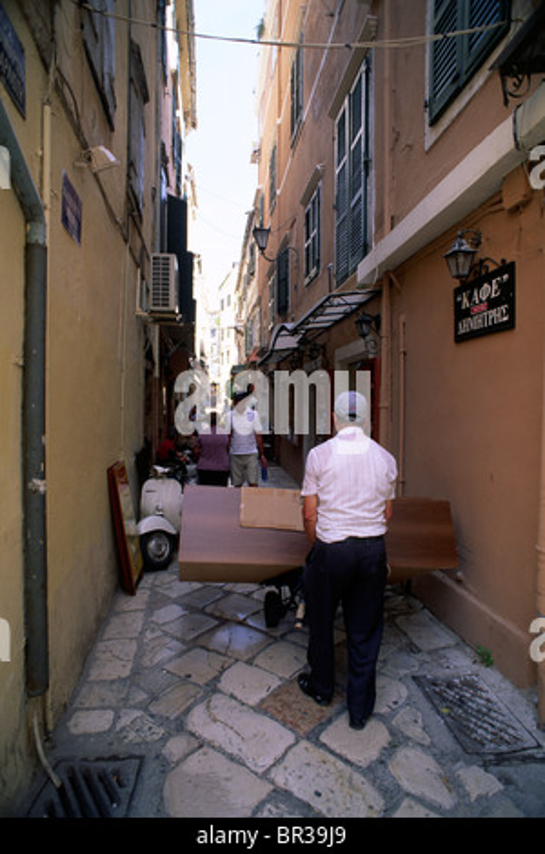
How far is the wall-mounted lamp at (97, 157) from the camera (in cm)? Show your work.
Endpoints: (76, 166), (112, 152)
Physical span ≈ 27.5 cm
Span in the image = √((112 − 76)² + (166 − 152)²) = 39 px
Focal length ≈ 480 px
Depth = focal length × physical span / span in the image = 480 × 27.5 / 39 = 338.5 cm
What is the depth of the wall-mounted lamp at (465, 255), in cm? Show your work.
Endpoints: (479, 232), (452, 278)
Physical span ≈ 42.1 cm
Span in the image = √((479 − 452)² + (278 − 232)²) = 53 px
Depth = focal length × physical span / span in the image = 480 × 42.1 / 53 = 381.3 cm
